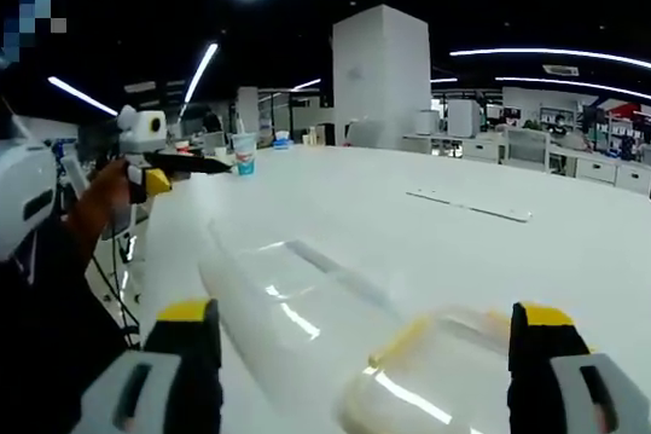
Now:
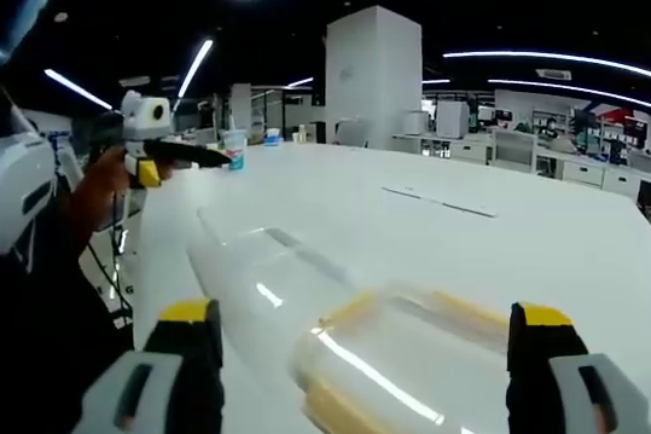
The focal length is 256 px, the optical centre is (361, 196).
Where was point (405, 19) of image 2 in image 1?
[411, 18]
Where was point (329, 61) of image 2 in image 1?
[336, 61]
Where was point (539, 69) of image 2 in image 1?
[546, 65]
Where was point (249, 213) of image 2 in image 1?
[265, 223]
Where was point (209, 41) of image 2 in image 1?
[214, 45]
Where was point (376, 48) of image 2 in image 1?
[383, 48]
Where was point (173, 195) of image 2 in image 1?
[181, 204]
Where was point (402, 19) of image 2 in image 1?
[409, 18]
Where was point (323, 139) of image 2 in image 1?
[332, 141]
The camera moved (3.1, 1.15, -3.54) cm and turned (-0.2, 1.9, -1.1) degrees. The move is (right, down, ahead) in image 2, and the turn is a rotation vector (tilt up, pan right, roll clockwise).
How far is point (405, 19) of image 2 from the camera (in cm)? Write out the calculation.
In image 1: (411, 18)
Lens distortion: too large to triangulate
Depth ≈ 303.7 cm
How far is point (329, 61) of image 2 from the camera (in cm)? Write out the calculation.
In image 1: (336, 61)
Lens distortion: too large to triangulate
Depth ≈ 336.6 cm
